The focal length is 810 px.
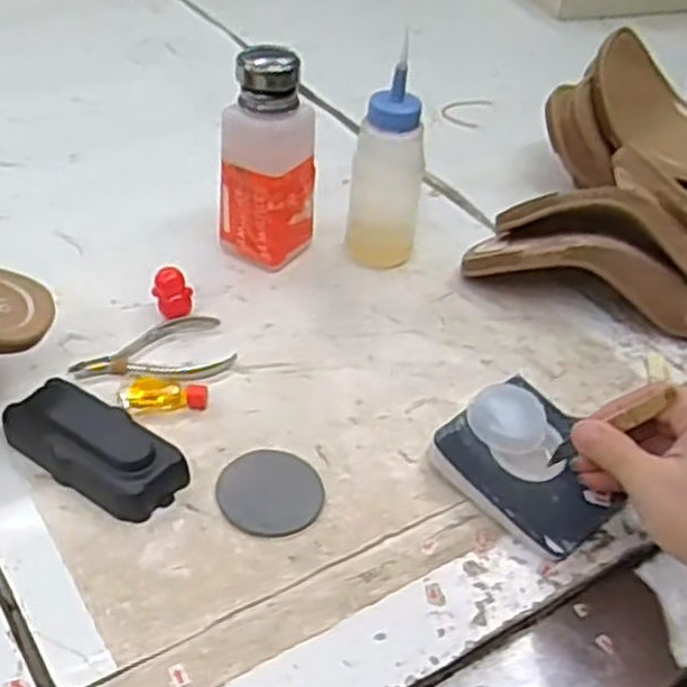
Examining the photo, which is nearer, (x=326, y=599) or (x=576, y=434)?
(x=326, y=599)

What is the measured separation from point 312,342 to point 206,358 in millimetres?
72

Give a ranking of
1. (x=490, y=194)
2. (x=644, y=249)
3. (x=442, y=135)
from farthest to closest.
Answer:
1. (x=442, y=135)
2. (x=490, y=194)
3. (x=644, y=249)

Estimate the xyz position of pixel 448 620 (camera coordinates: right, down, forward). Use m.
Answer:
(0.053, 0.138, 0.390)

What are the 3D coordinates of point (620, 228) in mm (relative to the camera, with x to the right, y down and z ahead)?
(199, -80, 615)

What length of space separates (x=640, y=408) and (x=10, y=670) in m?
0.33

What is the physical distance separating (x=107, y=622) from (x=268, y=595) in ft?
0.26

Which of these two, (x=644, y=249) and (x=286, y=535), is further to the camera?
(x=644, y=249)

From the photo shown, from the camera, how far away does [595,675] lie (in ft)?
1.30

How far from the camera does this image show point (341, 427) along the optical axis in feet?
1.60

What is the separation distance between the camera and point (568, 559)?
428 mm

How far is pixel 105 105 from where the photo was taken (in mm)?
781

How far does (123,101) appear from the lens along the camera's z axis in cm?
78.8

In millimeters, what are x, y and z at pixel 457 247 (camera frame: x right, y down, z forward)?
(86, -70, 642)

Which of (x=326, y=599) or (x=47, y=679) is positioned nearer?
(x=47, y=679)

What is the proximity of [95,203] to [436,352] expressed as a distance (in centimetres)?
30.0

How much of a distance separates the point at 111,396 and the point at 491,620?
25.4 cm

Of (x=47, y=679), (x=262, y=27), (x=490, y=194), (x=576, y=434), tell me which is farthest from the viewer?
(x=262, y=27)

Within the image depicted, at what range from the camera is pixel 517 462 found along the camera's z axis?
0.46 m

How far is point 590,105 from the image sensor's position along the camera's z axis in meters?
0.67

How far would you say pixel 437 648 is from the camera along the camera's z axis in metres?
0.38

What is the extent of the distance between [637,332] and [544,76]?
391mm

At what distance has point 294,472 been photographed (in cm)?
45.3
